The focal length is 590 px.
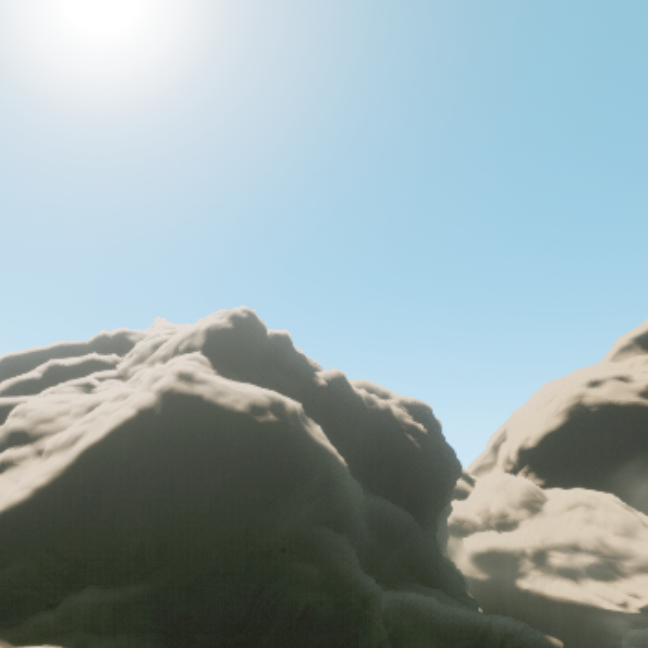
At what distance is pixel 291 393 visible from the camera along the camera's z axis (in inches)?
1930

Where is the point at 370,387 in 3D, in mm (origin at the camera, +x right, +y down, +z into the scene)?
(5206, 7722, 66200)

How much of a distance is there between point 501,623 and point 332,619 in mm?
15594

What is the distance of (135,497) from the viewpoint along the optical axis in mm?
30750

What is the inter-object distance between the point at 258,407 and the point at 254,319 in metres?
18.3

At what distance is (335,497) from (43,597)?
19.1m

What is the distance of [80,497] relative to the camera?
98.0 feet

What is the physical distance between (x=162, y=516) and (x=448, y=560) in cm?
3385

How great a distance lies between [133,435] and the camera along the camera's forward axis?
32.8 meters

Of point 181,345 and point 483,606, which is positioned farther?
point 483,606

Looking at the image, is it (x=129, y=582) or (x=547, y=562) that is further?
(x=547, y=562)

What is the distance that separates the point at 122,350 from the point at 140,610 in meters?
33.9

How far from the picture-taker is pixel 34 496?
2848cm

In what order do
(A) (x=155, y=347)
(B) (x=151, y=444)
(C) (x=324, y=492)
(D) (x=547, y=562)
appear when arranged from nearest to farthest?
(B) (x=151, y=444) < (C) (x=324, y=492) < (A) (x=155, y=347) < (D) (x=547, y=562)

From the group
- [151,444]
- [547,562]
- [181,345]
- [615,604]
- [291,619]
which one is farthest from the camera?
[547,562]

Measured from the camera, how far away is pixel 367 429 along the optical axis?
56931 millimetres

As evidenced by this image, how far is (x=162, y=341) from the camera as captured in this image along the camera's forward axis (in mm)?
50470

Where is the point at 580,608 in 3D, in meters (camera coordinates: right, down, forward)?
(30.06, 33.76, 66.25)

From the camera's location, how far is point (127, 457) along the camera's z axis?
106 ft

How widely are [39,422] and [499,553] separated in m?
63.5

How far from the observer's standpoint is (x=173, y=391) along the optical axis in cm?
3588

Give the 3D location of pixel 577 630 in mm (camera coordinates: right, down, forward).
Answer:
(30301, 37147, 67390)

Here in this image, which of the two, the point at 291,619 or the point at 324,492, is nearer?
the point at 291,619
